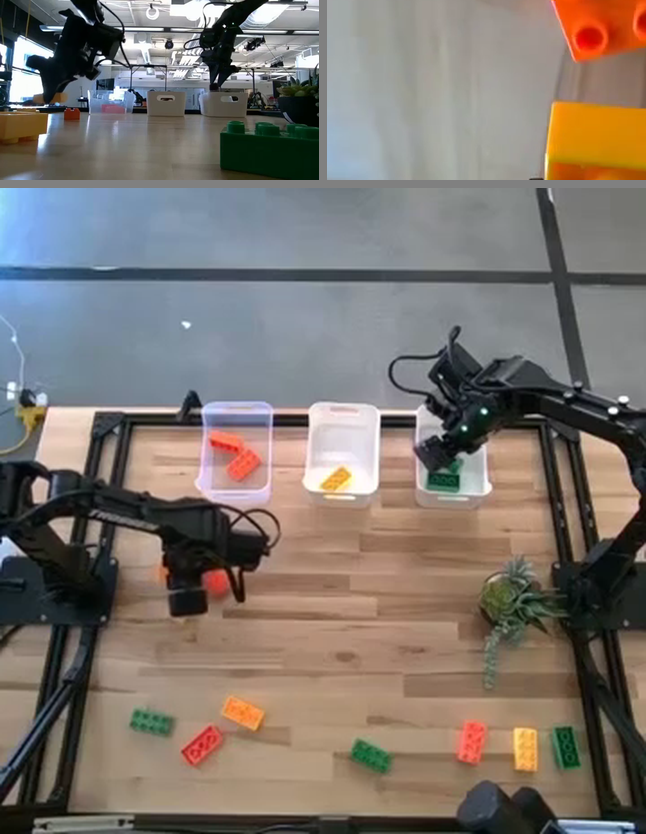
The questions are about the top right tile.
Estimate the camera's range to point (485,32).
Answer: 0.124 metres
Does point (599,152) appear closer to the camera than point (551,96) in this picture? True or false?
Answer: True
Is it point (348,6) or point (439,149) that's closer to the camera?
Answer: Point (348,6)
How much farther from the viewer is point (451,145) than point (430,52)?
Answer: 0.021 metres
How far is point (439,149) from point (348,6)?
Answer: 0.064 metres
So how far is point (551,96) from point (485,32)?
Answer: 0.031 metres
